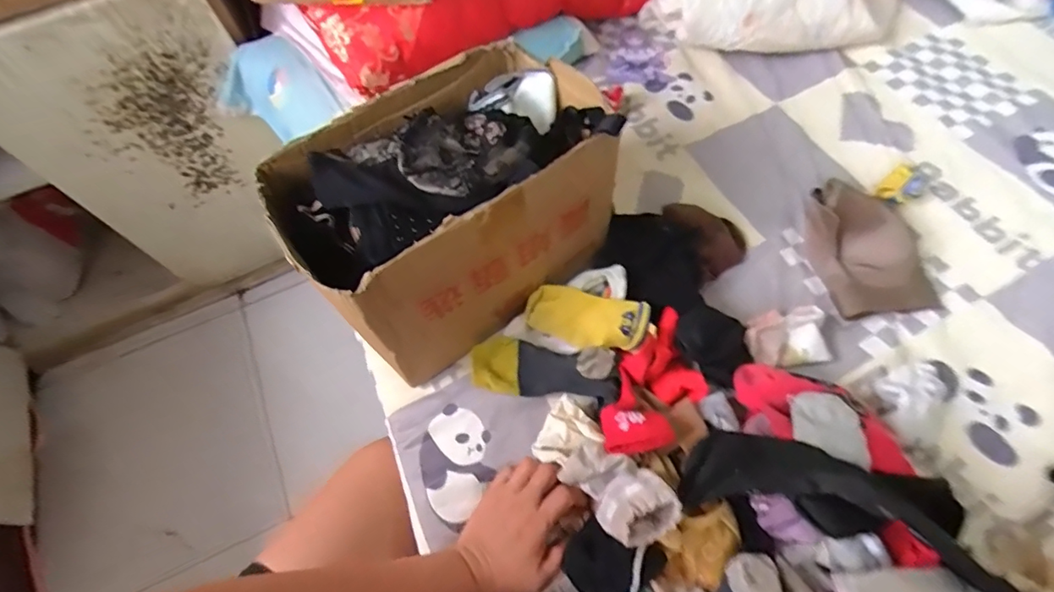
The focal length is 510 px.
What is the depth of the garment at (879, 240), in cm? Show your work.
Edge pixels: (846, 182), (846, 319)
True span ~ 17.0 cm
Span in the image = 319 - 182 = 137 px
Distance = focal length * true span / span in the image = 510 * 17.0 / 137 = 63.3 cm
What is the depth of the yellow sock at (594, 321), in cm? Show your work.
Edge pixels: (525, 307), (647, 333)
True span ~ 13.9 cm
Span in the image = sqrt((647 - 525)**2 + (333 - 307)**2) = 125 px
Distance = focal length * true span / span in the image = 510 * 13.9 / 125 = 56.7 cm
